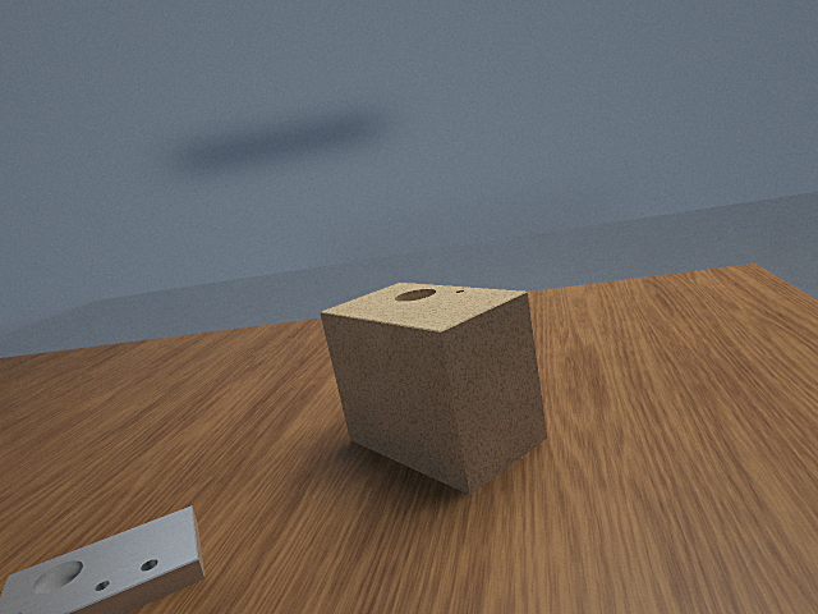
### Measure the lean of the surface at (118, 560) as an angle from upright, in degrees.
90

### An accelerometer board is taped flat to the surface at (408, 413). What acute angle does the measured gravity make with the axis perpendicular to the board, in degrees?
90

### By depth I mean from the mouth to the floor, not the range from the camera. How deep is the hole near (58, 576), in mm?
7

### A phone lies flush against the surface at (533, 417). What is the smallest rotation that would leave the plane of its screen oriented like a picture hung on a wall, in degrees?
0

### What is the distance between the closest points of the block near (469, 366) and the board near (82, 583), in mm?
85

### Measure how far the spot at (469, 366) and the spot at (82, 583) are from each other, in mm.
169

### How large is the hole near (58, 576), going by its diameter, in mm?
18

